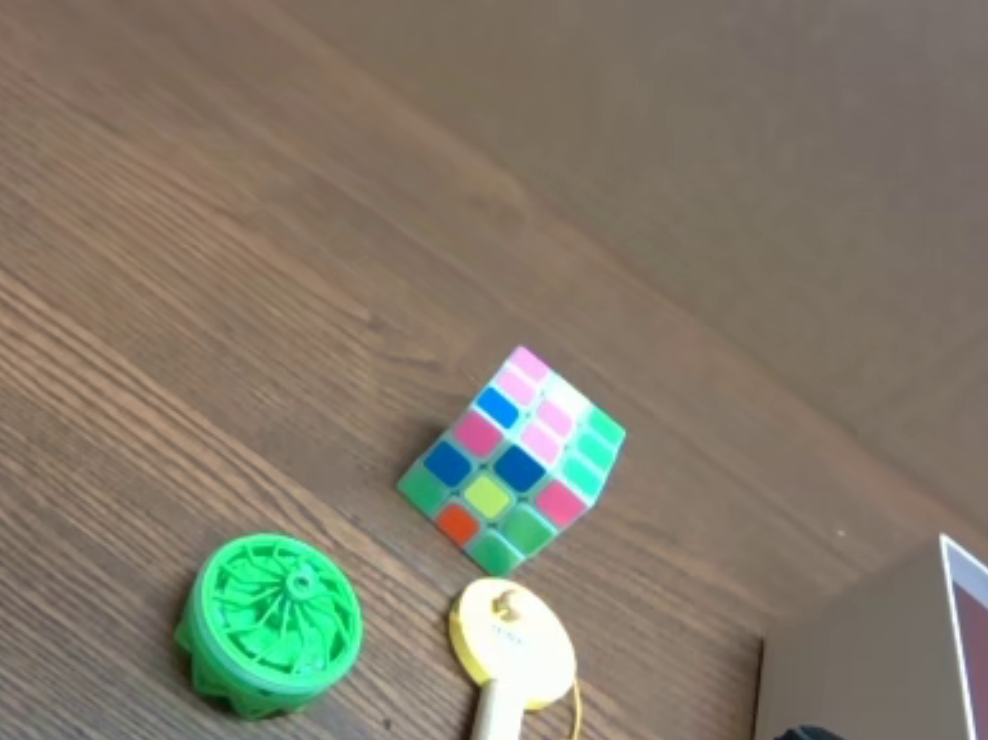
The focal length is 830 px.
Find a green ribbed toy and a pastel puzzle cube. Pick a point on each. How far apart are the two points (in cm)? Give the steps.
Green ribbed toy: pixel (269, 634), depth ≈ 23.4 cm
Pastel puzzle cube: pixel (506, 481), depth ≈ 30.0 cm
Offset across the image ≈ 8.8 cm
Depth offset = 30.0 - 23.4 = 6.6 cm
Straight-line distance = √(offset across the image² + depth offset²) = √(8.8² + 6.6²) = 11.0 cm
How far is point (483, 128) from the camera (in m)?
0.576
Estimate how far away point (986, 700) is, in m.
0.352
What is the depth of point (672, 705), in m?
0.331
